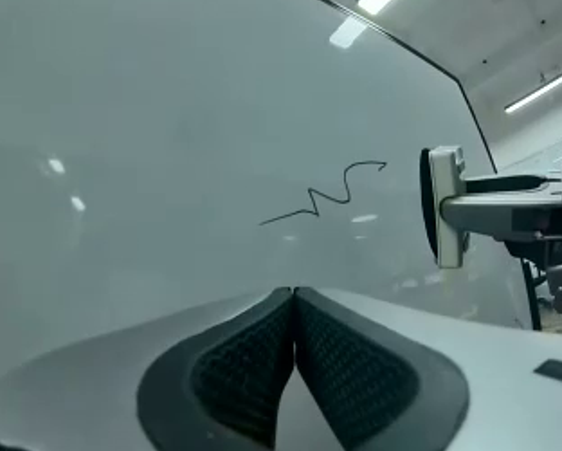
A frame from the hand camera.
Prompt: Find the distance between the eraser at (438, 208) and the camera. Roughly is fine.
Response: 23 centimeters.

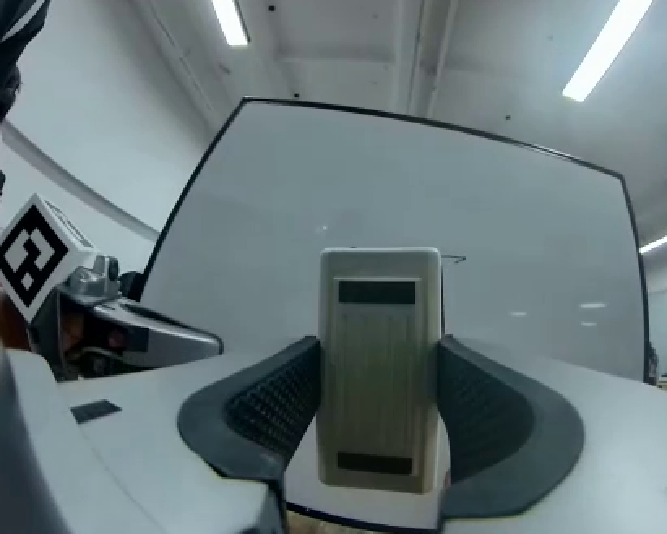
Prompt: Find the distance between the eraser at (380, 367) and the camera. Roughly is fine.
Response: 10 centimeters.

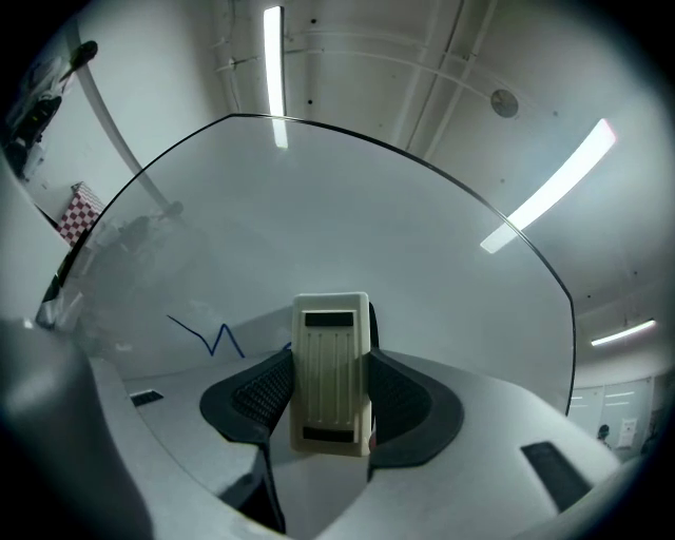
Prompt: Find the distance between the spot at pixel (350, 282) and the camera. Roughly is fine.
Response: 15 centimeters.

